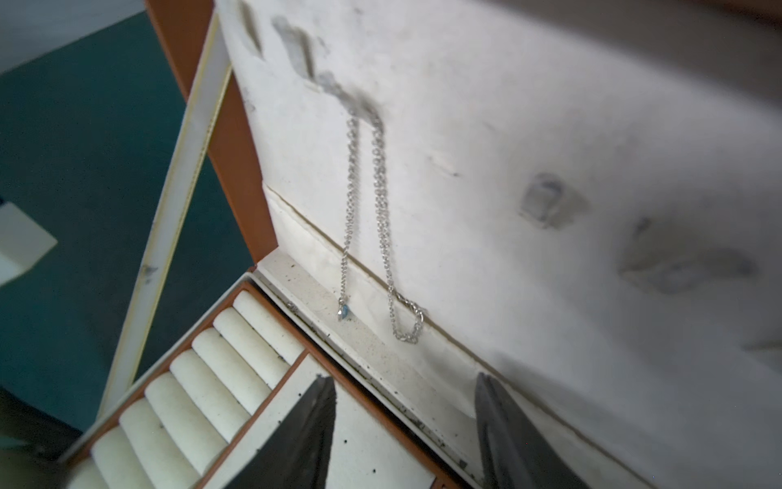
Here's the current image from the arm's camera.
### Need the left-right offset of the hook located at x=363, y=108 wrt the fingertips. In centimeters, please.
1.0 cm to the left.

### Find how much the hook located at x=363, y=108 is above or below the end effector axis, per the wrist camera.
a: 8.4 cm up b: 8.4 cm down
a

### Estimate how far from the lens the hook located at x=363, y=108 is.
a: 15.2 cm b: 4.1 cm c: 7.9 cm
c

